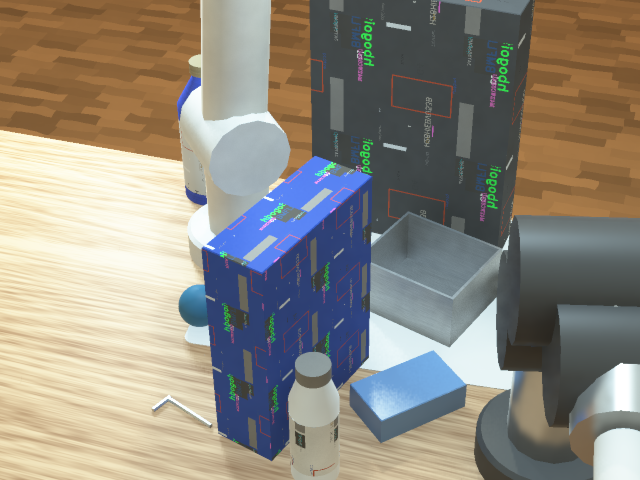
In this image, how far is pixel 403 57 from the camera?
1.168 meters

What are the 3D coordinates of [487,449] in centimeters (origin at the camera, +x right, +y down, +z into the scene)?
(14.4, 17.9, 101.0)

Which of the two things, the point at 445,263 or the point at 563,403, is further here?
the point at 445,263

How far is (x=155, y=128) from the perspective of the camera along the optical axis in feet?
9.757

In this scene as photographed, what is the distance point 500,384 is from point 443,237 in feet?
0.591

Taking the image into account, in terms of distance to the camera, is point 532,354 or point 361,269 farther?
point 361,269

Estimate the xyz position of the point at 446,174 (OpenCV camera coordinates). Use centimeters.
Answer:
(13.2, -6.8, 122.8)

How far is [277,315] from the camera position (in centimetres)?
96.1

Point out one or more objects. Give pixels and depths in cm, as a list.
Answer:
- bin (435, 268): 125.5 cm
- hex key (182, 408): 109.6 cm

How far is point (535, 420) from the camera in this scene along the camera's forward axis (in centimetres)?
97.4

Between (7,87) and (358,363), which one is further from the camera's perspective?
(7,87)

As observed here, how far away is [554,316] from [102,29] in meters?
2.783

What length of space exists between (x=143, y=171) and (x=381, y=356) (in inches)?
16.90

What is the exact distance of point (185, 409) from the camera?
109.4 cm

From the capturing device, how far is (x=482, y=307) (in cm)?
119.9

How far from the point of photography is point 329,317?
1045 mm

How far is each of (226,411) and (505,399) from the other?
0.250 meters

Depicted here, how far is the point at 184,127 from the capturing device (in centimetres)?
121.3
